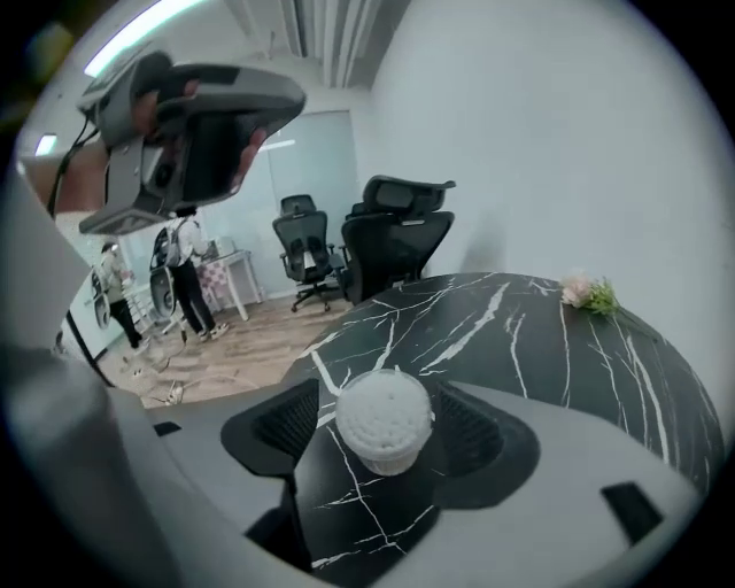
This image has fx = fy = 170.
Question: Find the depth of the spot at pixel (288, 302). A rough figure will do. Don't use digits.
Answer: two hundred thirty-two centimetres

Question: Find the depth of the spot at pixel (238, 234). A rough figure will do. Don't use digits.
Answer: two hundred four centimetres

Question: Find the depth of the black marble table at (517, 333). A rough figure will do. Don't use digits.
Answer: twenty-four centimetres

Question: Find the depth of the spot at pixel (324, 250). A rough figure will do. Don't use digits.
Answer: one hundred eighty-eight centimetres

Question: Find the depth of the spot at pixel (273, 258). A rough figure will do. Don't use digits.
Answer: two hundred twenty-nine centimetres

Question: Find the depth of the spot at pixel (350, 134). A rough figure will do. Don't use digits.
Answer: one hundred eighty centimetres

Question: Estimate the camera's range to the spot at pixel (222, 389). A rough figure will do. Don't use digits.
Answer: one hundred eight centimetres

